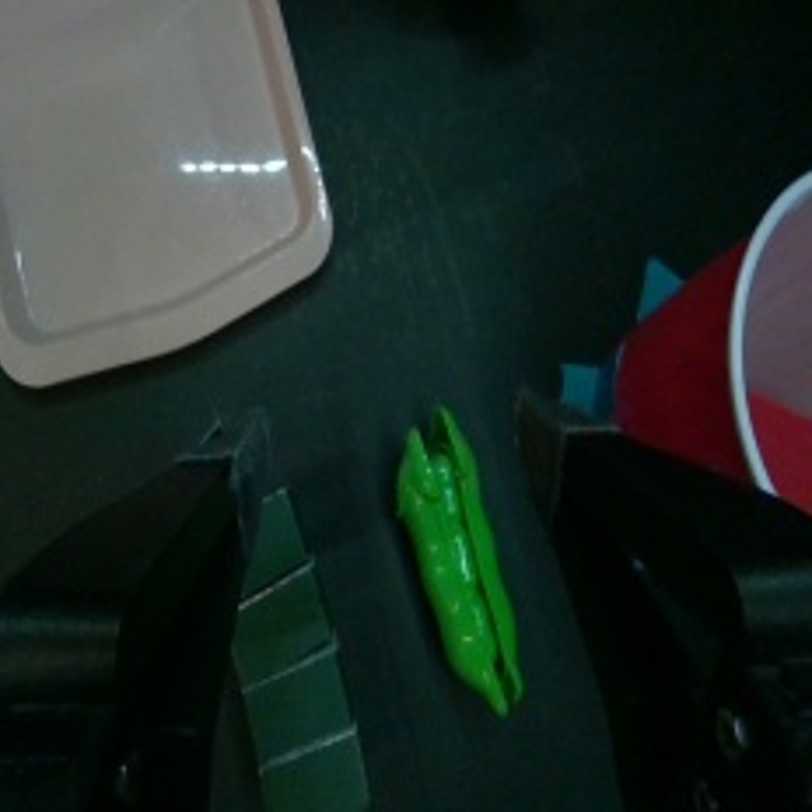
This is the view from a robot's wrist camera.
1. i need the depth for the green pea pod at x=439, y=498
8.9 inches
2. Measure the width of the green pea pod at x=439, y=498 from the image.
1.2 inches
